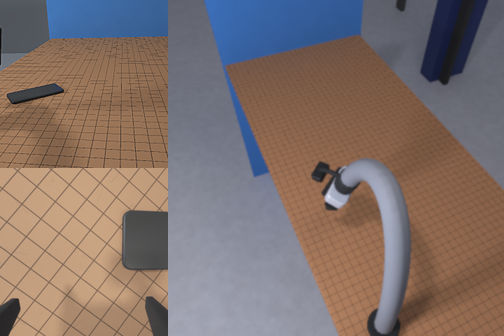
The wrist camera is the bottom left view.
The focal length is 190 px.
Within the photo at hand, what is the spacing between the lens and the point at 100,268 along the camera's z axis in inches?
8.84

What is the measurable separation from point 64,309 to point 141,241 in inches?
4.68

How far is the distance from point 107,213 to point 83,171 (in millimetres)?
54

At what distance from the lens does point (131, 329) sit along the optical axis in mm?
230

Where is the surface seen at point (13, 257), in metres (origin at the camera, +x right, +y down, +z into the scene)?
(-0.076, 0.005, 0.215)

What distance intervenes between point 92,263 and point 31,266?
0.224 ft

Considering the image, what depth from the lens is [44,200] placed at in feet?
0.712

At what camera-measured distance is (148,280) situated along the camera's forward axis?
0.756ft

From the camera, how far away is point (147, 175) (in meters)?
0.228

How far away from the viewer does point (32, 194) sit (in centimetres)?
21.6

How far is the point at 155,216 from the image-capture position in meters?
0.221

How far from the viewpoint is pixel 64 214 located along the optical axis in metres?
0.219

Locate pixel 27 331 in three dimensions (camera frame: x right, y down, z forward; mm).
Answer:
(-62, 88, 218)

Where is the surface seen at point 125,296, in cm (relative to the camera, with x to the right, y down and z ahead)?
(5.0, 5.3, 22.8)

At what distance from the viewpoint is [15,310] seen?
0.116 m
